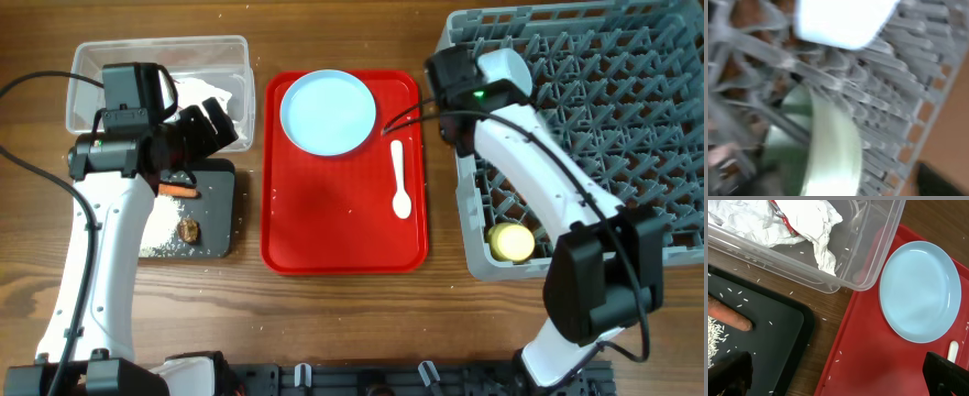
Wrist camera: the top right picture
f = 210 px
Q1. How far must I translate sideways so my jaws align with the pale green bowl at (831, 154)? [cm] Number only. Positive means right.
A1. -1.2

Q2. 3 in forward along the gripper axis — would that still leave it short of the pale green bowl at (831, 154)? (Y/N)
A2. N

